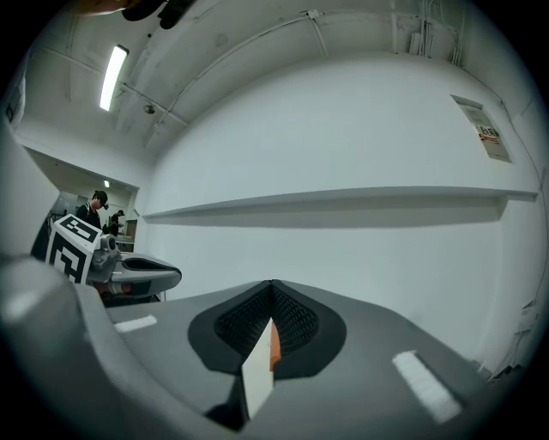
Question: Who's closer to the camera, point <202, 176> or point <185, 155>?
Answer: It's point <202, 176>.

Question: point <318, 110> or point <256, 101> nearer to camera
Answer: Point <318, 110> is the nearer one.

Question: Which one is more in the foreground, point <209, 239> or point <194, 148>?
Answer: Closer: point <209, 239>

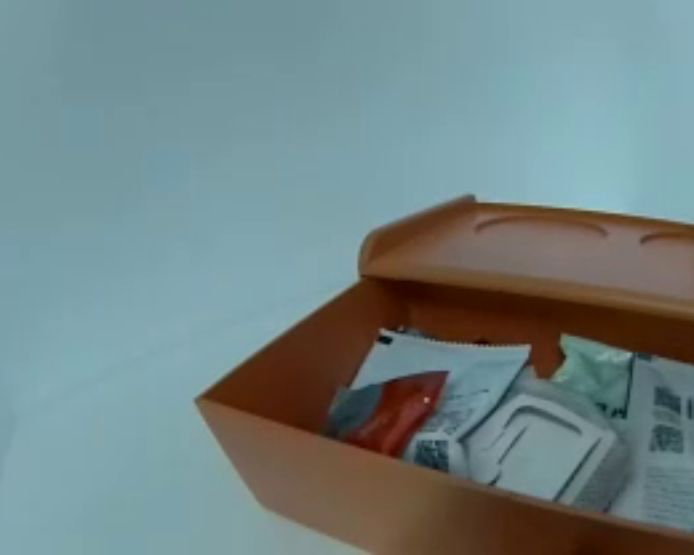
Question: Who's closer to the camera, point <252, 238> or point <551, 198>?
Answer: It's point <252, 238>.

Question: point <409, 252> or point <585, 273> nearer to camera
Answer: Point <585, 273> is the nearer one.

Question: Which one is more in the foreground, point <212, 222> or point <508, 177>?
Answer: Closer: point <212, 222>

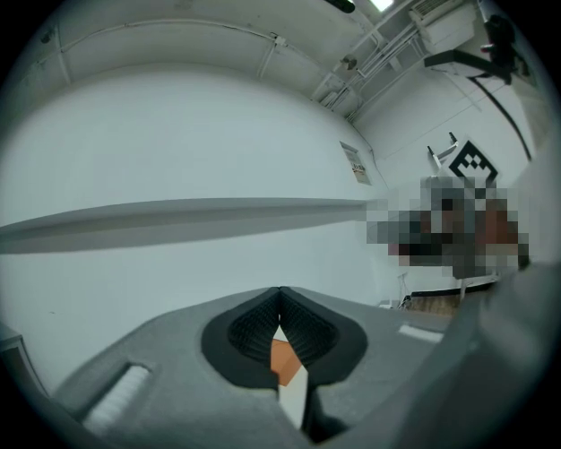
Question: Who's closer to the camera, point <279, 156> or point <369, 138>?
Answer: It's point <279, 156>.

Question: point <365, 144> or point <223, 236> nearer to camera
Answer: Point <223, 236> is the nearer one.

